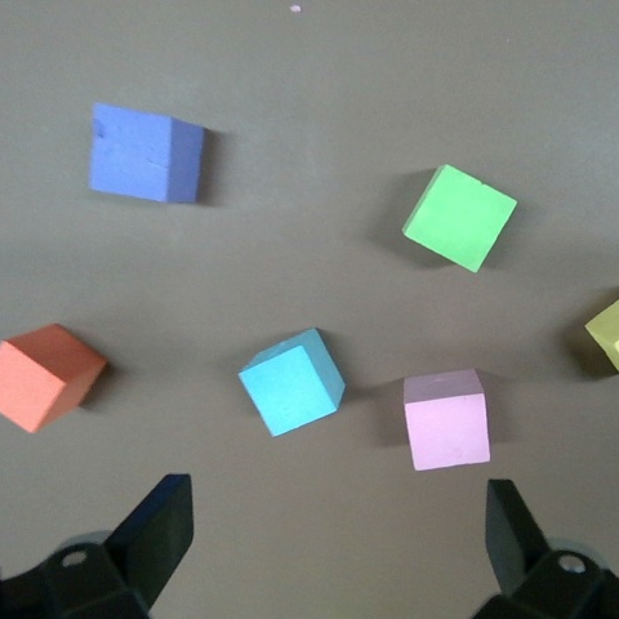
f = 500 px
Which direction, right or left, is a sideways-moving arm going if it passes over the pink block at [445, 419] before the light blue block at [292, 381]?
left
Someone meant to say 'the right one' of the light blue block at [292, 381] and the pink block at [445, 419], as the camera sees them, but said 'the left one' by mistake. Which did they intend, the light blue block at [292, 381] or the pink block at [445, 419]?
the pink block
